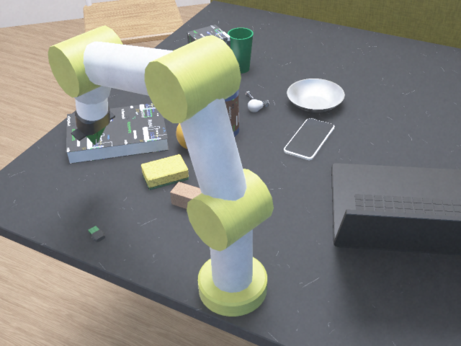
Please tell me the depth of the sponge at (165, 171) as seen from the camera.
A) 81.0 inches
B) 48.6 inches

B)

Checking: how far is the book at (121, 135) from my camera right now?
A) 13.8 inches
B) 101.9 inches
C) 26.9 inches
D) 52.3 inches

D)

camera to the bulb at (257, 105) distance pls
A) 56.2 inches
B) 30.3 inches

A)

